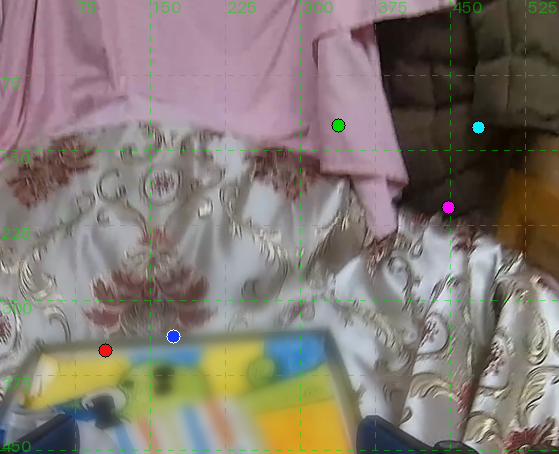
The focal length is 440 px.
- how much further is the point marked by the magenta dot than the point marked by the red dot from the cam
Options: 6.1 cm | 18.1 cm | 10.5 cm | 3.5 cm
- 18.1 cm
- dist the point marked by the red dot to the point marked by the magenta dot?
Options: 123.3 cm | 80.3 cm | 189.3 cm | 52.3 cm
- 52.3 cm
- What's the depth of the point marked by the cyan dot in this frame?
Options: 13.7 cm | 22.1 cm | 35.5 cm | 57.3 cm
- 57.3 cm
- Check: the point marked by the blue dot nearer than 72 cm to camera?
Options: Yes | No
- Yes
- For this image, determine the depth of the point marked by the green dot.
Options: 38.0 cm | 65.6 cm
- 65.6 cm
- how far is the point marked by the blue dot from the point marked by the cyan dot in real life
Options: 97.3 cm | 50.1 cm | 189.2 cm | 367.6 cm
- 50.1 cm
